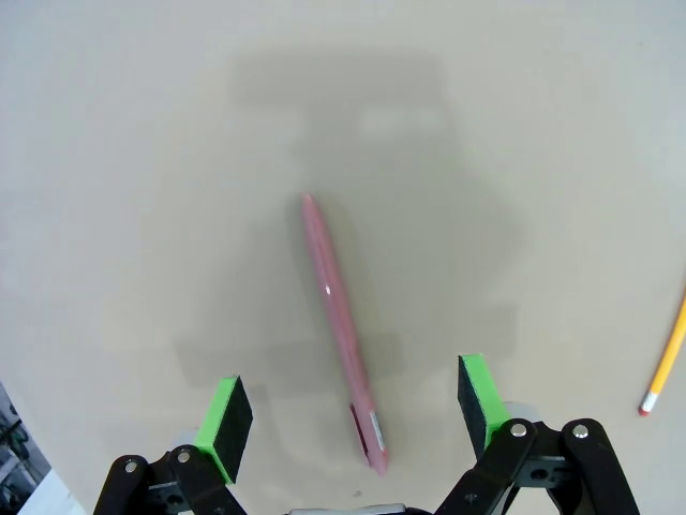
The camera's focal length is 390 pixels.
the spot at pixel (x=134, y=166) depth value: 14.9 centimeters
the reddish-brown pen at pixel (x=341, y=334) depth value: 16.4 centimeters
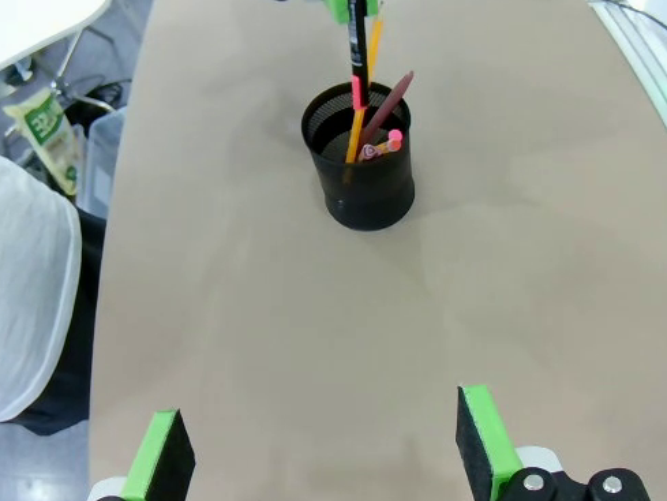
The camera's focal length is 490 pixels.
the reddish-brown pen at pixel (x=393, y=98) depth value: 33.8 centimeters
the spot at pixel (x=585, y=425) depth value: 33.0 centimeters
